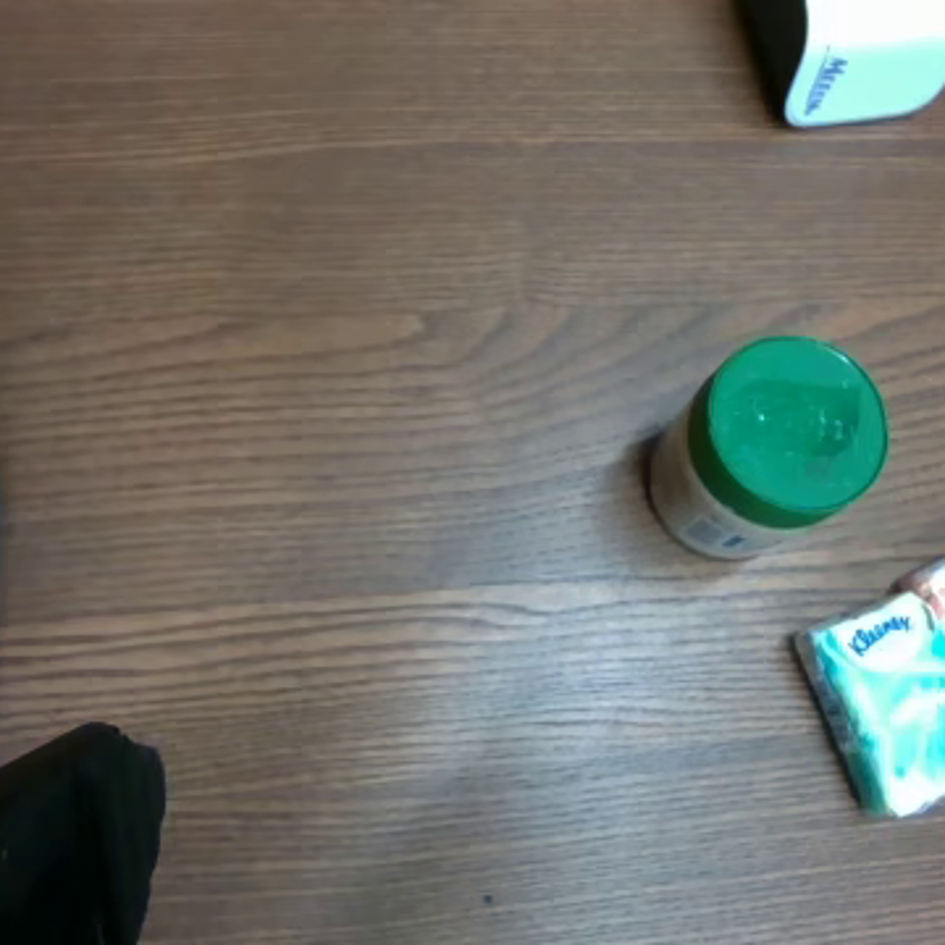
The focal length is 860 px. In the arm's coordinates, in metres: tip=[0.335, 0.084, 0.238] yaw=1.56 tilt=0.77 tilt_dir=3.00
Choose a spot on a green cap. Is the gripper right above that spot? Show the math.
Green cap: at (791, 410)
Going straight down, the gripper lands at: (469, 751)
Gap right in the image ≈ 0.103 m
Gap up in the image ≈ 0.112 m
Image right, in the arm's axes = (cos(yaw), sin(yaw)) = (cos(1.56), sin(1.56)) = (0.011, 1.000)
Image up, in the arm's axes = (-sin(yaw), cos(yaw)) = (-1.000, 0.011)
Move = gap right × image right + gap up × image up = 0.103 × (0.011, 1.000) + 0.112 × (-1.000, 0.011) = (-0.111, 0.104) m
New position = tip + move = (0.335, 0.084) + (-0.111, 0.104) = (0.224, 0.188) m
Length of the move = √((-0.111)² + 0.104²) = 0.152 m
Lined up (within 0.02 m)? 0.152 ≥ 0.02, so no
